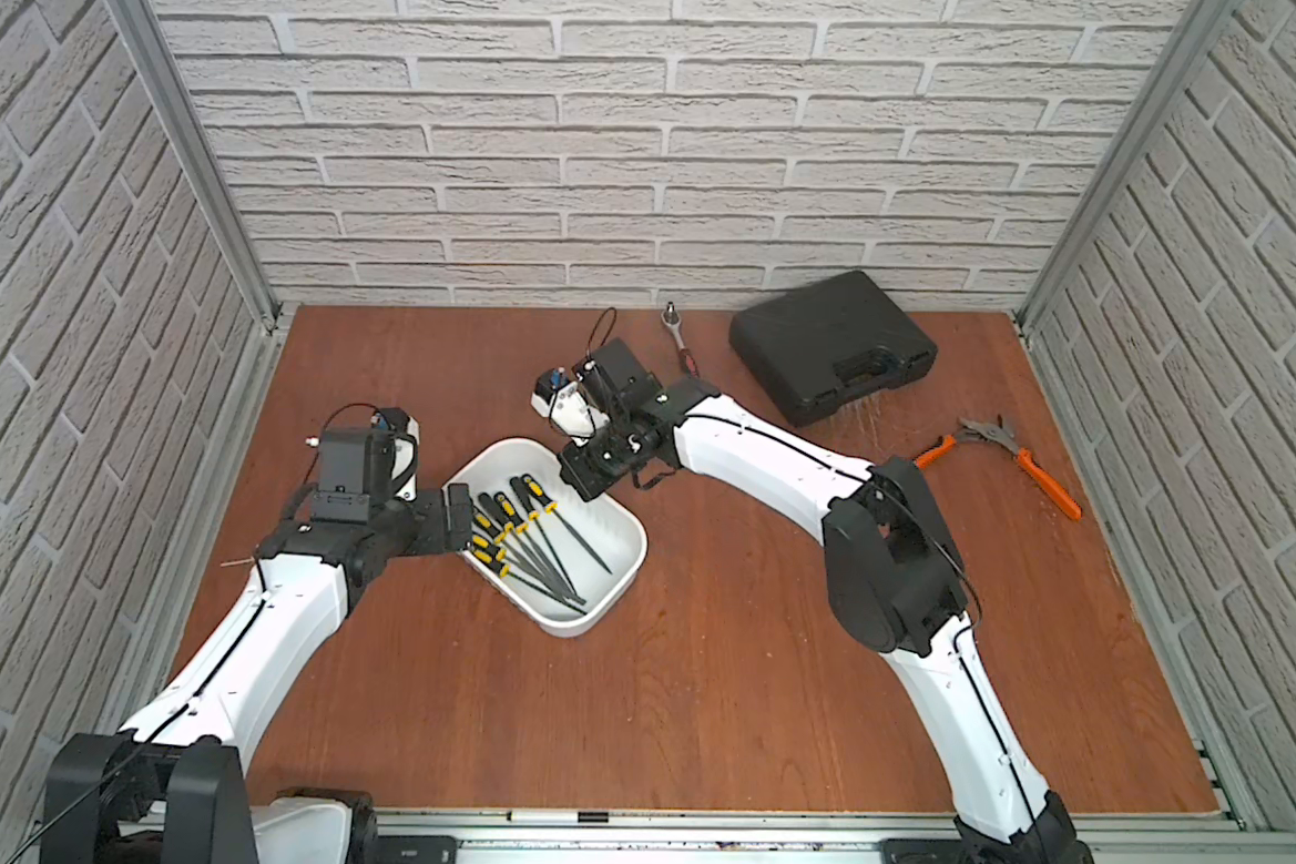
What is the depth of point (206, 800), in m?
0.41
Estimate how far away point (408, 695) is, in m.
0.87
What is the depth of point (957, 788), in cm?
66.7
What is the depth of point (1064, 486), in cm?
104.2
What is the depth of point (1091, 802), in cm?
80.7
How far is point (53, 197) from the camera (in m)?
0.79
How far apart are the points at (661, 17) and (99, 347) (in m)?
0.72
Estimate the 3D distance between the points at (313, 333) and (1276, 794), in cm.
129.1
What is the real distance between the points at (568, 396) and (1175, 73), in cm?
79.8
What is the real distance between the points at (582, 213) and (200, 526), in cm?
66.0
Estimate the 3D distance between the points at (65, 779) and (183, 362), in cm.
72.1
